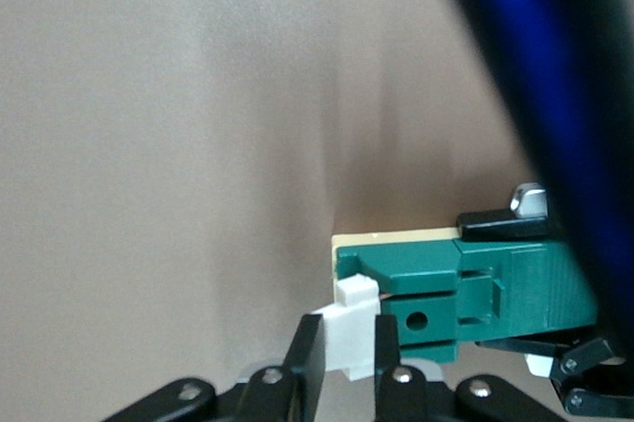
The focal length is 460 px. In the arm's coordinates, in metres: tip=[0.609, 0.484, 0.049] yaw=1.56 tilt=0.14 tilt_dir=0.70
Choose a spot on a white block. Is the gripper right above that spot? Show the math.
White block: pixel (347, 337)
Where the gripper would land: (348, 344)
Error right in the image ≈ 0.000 m
Error up in the image ≈ 0.003 m
Image right, in the arm's axes = (cos(yaw), sin(yaw)) = (cos(1.56), sin(1.56)) = (0.011, 1.000)
Image up, in the arm's axes = (-sin(yaw), cos(yaw)) = (-1.000, 0.011)
Move = error right × image right + error up × image up = 0.000 × (0.011, 1.000) + 0.003 × (-1.000, 0.011) = (-0.003, 0.000) m
Target = tip + move = (0.609, 0.484) + (-0.003, 0.000) = (0.606, 0.484) m
Length of the move = √((-0.003)² + 0.000²) = 0.003 m
Lined up (within 0.02 m)? 0.003 < 0.02, so yes
